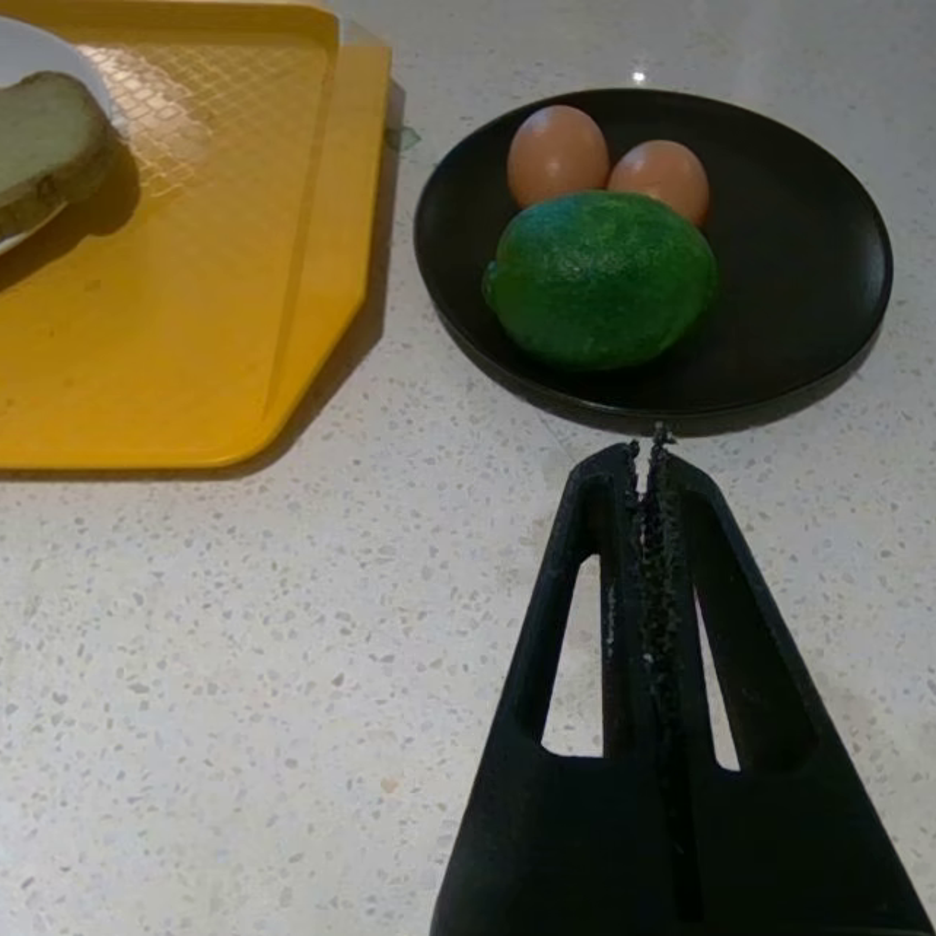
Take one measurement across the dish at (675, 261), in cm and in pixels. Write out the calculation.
Physical size ≈ 19.8 cm
Endpoints: (415, 254), (893, 267)
Size in pixels = sqrt((893 - 415)^2 + (267 - 254)^2) = 478 px
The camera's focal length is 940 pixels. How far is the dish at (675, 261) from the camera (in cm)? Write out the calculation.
Distance from the camera = focal length * physical size / size in pixels = 940 * 19.8 / 478 = 38.9 cm
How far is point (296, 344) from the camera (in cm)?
33.6
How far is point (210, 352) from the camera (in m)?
0.364
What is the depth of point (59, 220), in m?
0.400
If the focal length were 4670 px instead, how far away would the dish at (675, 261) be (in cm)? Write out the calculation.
Distance from the camera = focal length * physical size / size in pixels = 4670 * 19.8 / 478 = 193.4 cm
